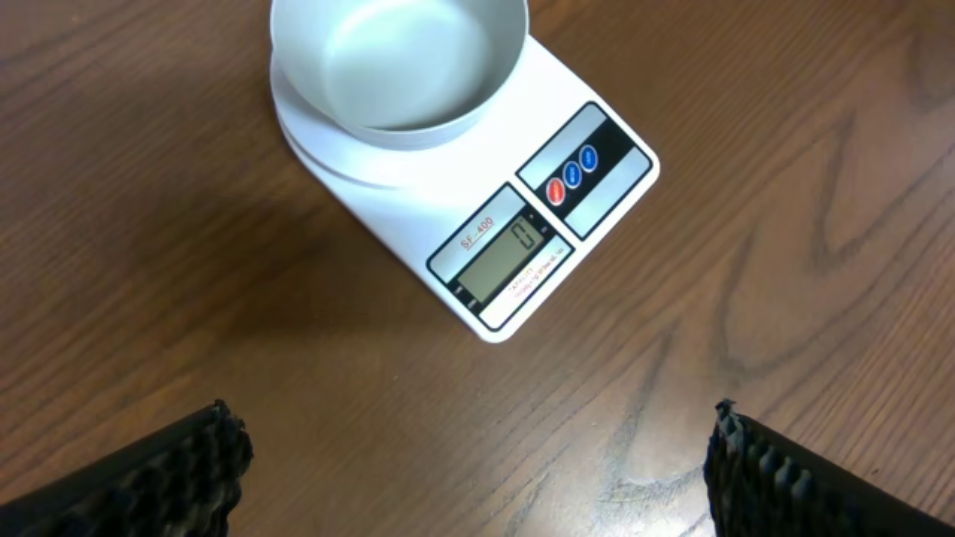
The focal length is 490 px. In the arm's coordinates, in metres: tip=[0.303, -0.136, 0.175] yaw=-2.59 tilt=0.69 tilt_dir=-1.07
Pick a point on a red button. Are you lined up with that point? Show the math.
Red button: pixel (555, 185)
Spot straight below the gripper: (466, 402)
Gap right in the image ≈ 0.049 m
Gap up in the image ≈ 0.121 m
Image right, in the arm's axes = (cos(yaw), sin(yaw)) = (cos(-2.59), sin(-2.59)) = (-0.852, -0.524)
Image up, in the arm's axes = (-sin(yaw), cos(yaw)) = (0.524, -0.852)
Move = gap right × image right + gap up × image up = 0.049 × (-0.852, -0.524) + 0.121 × (0.524, -0.852) = (0.022, -0.129) m
Target = tip + move = (0.303, -0.136) + (0.022, -0.129) = (0.325, -0.265) m
Distance to move = √(0.022² + (-0.129)²) = 0.131 m
Lined up (within 0.02 m)? 0.131 ≥ 0.02, so no
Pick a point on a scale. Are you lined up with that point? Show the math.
Scale: pixel (493, 208)
Spot straight below the gripper: (466, 402)
Gap right in the image ≈ 0.013 m
Gap up in the image ≈ 0.106 m
Image right, in the arm's axes = (cos(yaw), sin(yaw)) = (cos(-2.59), sin(-2.59)) = (-0.852, -0.524)
Image up, in the arm's axes = (-sin(yaw), cos(yaw)) = (0.524, -0.852)
Move = gap right × image right + gap up × image up = 0.013 × (-0.852, -0.524) + 0.106 × (0.524, -0.852) = (0.044, -0.097) m
Target = tip + move = (0.303, -0.136) + (0.044, -0.097) = (0.347, -0.233) m
Distance to move = √(0.044² + (-0.097)²) = 0.107 m
Lined up (within 0.02 m)? 0.107 ≥ 0.02, so no
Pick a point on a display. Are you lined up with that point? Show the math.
Display: pixel (518, 240)
Spot straight below the gripper: (466, 402)
Gap right in the image ≈ 0.027 m
Gap up in the image ≈ 0.088 m
Image right, in the arm's axes = (cos(yaw), sin(yaw)) = (cos(-2.59), sin(-2.59)) = (-0.852, -0.524)
Image up, in the arm's axes = (-sin(yaw), cos(yaw)) = (0.524, -0.852)
Move = gap right × image right + gap up × image up = 0.027 × (-0.852, -0.524) + 0.088 × (0.524, -0.852) = (0.023, -0.089) m
Target = tip + move = (0.303, -0.136) + (0.023, -0.089) = (0.326, -0.225) m
Distance to move = √(0.023² + (-0.089)²) = 0.092 m
Lined up (within 0.02 m)? 0.092 ≥ 0.02, so no
